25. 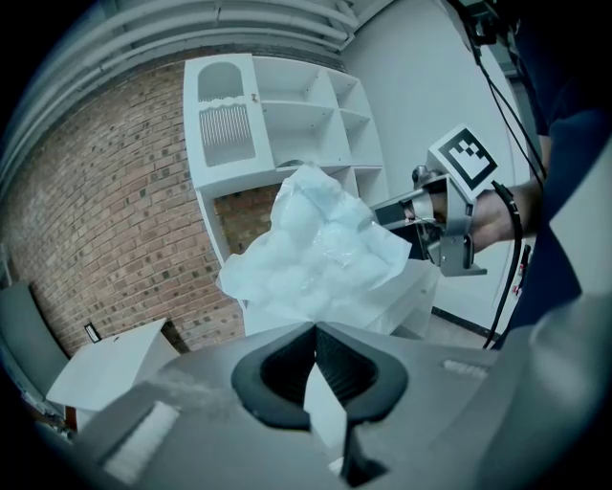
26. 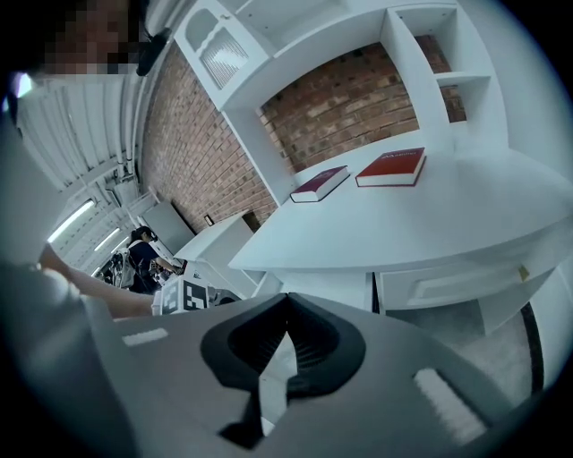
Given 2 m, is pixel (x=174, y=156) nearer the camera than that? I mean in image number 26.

yes

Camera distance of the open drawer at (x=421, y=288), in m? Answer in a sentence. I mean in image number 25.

I'd say 0.504 m.

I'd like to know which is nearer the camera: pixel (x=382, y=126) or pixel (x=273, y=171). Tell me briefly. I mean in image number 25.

Should be pixel (x=273, y=171).

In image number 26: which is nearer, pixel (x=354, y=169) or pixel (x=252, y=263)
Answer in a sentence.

Pixel (x=252, y=263) is closest.

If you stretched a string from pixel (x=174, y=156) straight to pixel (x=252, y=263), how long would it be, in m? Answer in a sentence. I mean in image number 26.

It comes to 1.718 m.

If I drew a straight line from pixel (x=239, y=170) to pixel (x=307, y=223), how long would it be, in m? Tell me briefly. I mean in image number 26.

Looks like 0.855 m.

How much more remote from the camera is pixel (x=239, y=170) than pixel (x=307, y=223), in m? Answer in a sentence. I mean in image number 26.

That's about 0.605 m.

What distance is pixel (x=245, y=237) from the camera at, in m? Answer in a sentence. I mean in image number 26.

It's roughly 1.107 m from the lens.

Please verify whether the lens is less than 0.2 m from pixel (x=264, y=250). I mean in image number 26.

no

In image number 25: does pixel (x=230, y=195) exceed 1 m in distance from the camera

no

